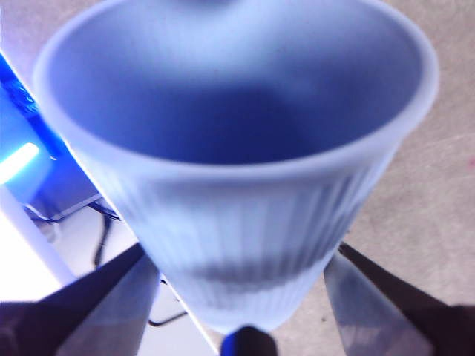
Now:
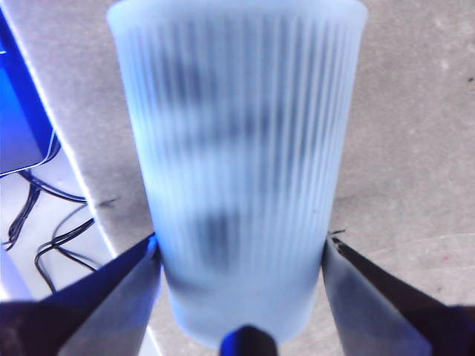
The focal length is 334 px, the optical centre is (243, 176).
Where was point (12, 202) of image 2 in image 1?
[91, 233]
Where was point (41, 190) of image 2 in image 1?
[112, 218]
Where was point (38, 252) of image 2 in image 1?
hidden
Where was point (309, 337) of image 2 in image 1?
hidden
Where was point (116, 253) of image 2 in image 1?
[101, 188]
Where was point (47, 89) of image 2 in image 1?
[4, 49]
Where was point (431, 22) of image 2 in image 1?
out of view
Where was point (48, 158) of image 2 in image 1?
hidden
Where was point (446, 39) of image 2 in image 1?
out of view
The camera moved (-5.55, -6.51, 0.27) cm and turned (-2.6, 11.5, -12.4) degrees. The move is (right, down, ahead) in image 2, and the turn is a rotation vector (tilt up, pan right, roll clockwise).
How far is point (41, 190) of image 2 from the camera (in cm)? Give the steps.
In image 1: (112, 218)
Lens distortion: small
With the camera's turn undone = (112, 218) rotated by (2.6, -11.5, 12.4) degrees = (23, 167)
Shift in y = 167 - 190 = -23 px
Pixels from centre = 167 - 176 = -9 px
Depth = (focal length × move down - pixels from centre × move ahead) / shift = (334 × (-6.51) - (-9) × 0.27) / (-23) = (-2174.34 - (-2.43)) / (-23) = -2171.91 / (-23) = 94.4 cm
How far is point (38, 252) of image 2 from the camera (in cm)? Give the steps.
In image 1: hidden, so can't triangulate
Estimated depth ≈ 100.9 cm
